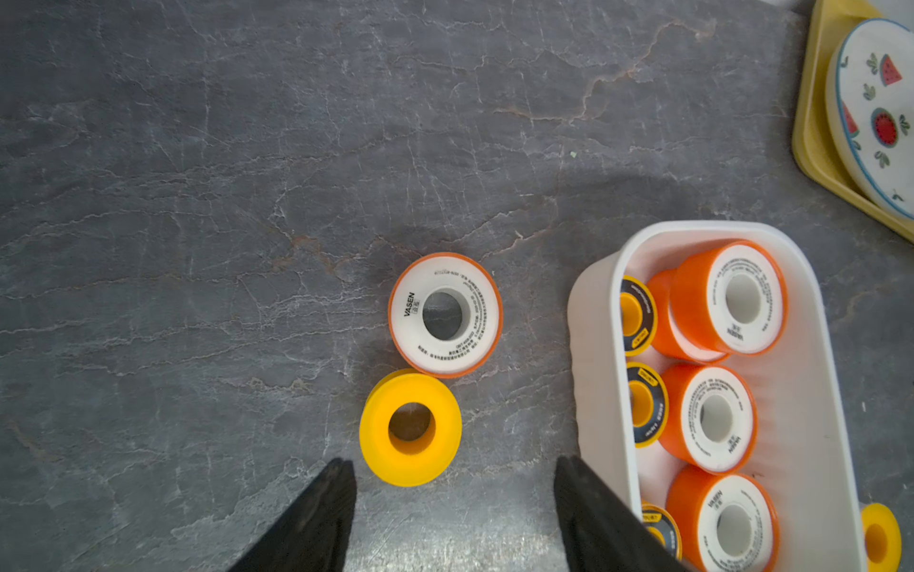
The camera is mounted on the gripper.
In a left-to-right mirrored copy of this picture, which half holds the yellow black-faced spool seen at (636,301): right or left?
left
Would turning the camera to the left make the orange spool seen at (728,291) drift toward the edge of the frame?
yes
